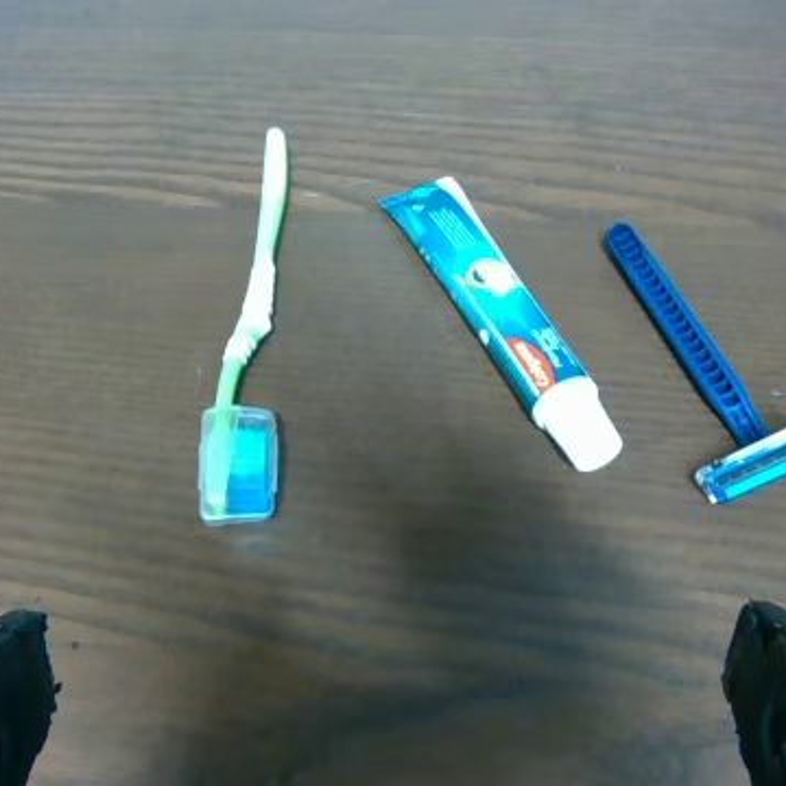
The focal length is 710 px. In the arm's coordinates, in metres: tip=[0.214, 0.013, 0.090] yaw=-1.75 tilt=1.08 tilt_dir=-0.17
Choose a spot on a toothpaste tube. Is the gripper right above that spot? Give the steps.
Toothpaste tube: at (435, 215)
Spot straight below the gripper: (370, 765)
Gap right in the picture: about 0.022 m
Gap up in the picture: about 0.185 m
Picture right, in the arm's axes = (cos(yaw), sin(yaw)) = (cos(-1.75), sin(-1.75)) = (-0.178, -0.984)
Picture up, in the arm's axes = (-sin(yaw), cos(yaw)) = (0.984, -0.178)
Move = gap right * picture right + gap up * picture up = 0.022 * (-0.178, -0.984) + 0.185 * (0.984, -0.178) = (0.178, -0.055) m
Target = tip + move = (0.214, 0.013) + (0.178, -0.055) = (0.392, -0.042) m
Length of the move = sqrt(0.178^2 + (-0.055)^2) = 0.186 m
Lined up (within 0.02 m)? 0.186 >= 0.02, so no
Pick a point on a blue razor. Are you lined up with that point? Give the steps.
Blue razor: at (778, 455)
Spot straight below the gripper: (370, 765)
Gap right in the picture: about 0.122 m
Gap up in the picture: about 0.083 m
Picture right, in the arm's axes = (cos(yaw), sin(yaw)) = (cos(-1.75), sin(-1.75)) = (-0.178, -0.984)
Picture up, in the arm's axes = (-sin(yaw), cos(yaw)) = (0.984, -0.178)
Move = gap right * picture right + gap up * picture up = 0.122 * (-0.178, -0.984) + 0.083 * (0.984, -0.178) = (0.060, -0.135) m
Target = tip + move = (0.214, 0.013) + (0.060, -0.135) = (0.274, -0.122) m
Length of the move = sqrt(0.060^2 + (-0.135)^2) = 0.148 m
Lined up (within 0.02 m)? 0.148 >= 0.02, so no
